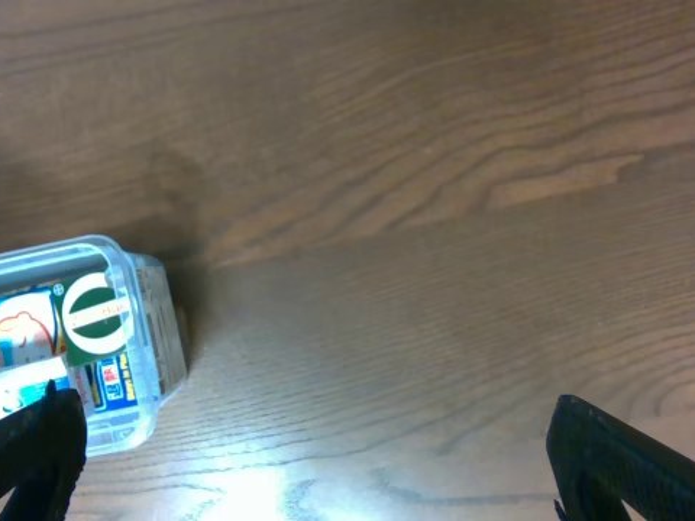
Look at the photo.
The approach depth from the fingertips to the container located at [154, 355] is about 18.1 cm.
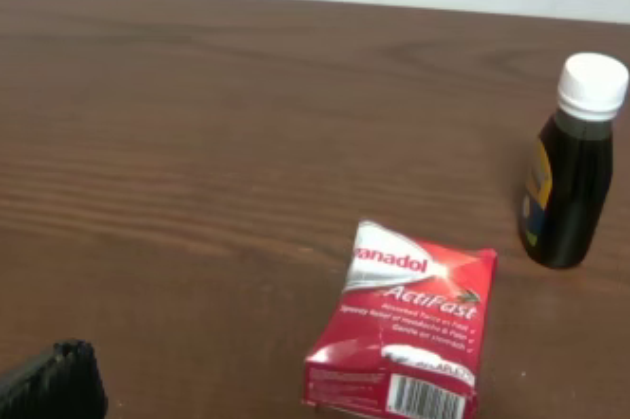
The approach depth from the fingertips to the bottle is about 18.6 cm.
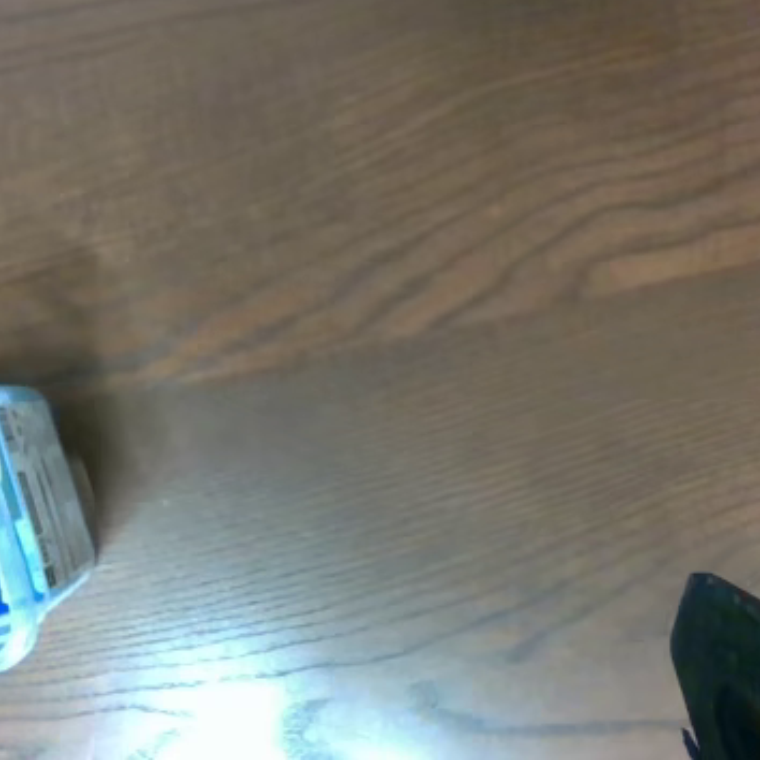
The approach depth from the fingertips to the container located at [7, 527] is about 17.0 cm.
